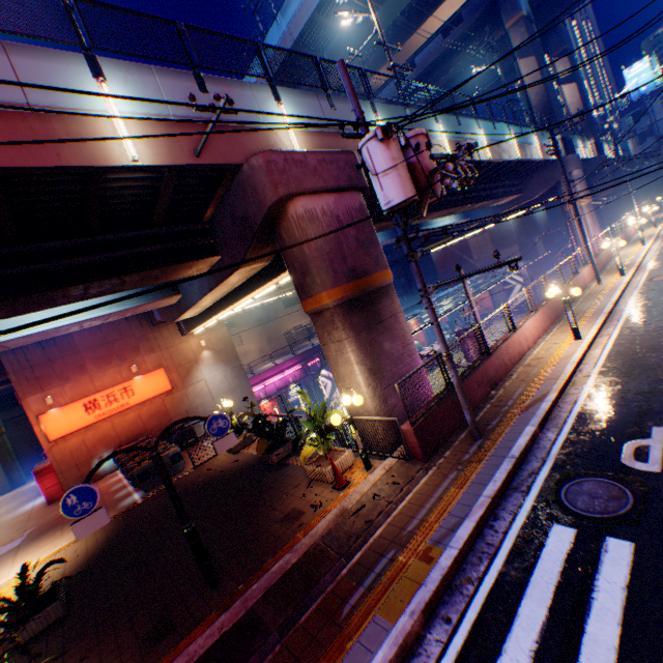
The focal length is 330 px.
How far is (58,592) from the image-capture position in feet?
26.4

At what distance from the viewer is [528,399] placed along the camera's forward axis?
31.8 ft

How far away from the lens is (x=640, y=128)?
1884 inches

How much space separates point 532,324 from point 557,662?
41.2 ft

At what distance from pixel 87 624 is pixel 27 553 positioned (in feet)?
27.0

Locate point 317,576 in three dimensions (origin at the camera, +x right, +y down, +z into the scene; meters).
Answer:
(-0.26, 4.57, 6.18)

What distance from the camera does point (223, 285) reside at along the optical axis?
13.4 metres

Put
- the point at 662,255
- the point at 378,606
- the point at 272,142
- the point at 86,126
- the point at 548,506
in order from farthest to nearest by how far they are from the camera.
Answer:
1. the point at 662,255
2. the point at 272,142
3. the point at 86,126
4. the point at 548,506
5. the point at 378,606

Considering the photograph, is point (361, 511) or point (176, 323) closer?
point (361, 511)

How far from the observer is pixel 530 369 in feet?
38.3

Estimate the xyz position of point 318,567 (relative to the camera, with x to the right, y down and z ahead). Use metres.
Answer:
(-0.25, 4.52, 6.36)

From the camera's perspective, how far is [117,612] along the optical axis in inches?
283

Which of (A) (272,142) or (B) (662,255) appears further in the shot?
(B) (662,255)

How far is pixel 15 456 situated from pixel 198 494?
1045 inches

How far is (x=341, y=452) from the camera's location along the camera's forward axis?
378 inches

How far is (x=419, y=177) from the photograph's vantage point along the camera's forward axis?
307 inches

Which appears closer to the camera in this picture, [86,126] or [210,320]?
[86,126]

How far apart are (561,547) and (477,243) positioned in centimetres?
4759

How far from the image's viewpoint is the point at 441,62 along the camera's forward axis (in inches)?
1361

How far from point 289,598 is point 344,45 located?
3458 cm

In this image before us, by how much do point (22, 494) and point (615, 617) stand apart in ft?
107

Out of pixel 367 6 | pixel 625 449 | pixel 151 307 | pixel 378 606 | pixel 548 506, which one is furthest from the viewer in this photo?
pixel 367 6

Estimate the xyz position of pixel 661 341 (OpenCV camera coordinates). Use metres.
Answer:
(10.45, 0.31, 10.50)
